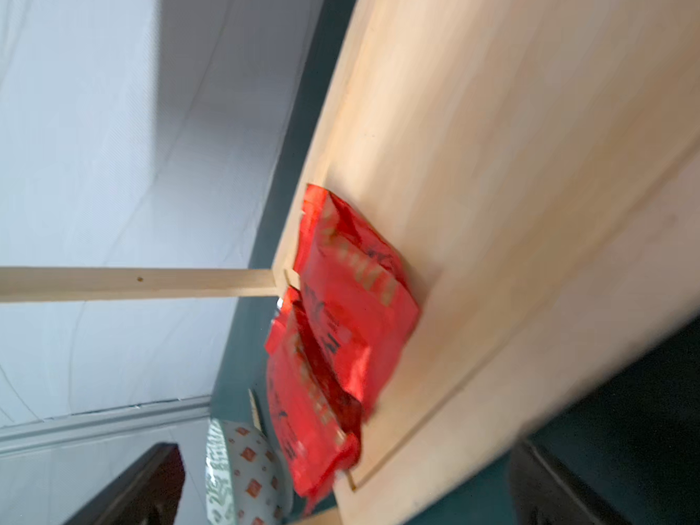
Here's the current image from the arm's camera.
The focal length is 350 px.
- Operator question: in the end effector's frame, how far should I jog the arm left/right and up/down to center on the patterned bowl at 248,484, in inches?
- Left: 2.5in, then down: 6.1in.
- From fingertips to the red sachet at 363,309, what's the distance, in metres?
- 0.059m.
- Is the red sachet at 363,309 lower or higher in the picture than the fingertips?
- Higher.
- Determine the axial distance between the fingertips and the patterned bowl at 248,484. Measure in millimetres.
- 97mm.
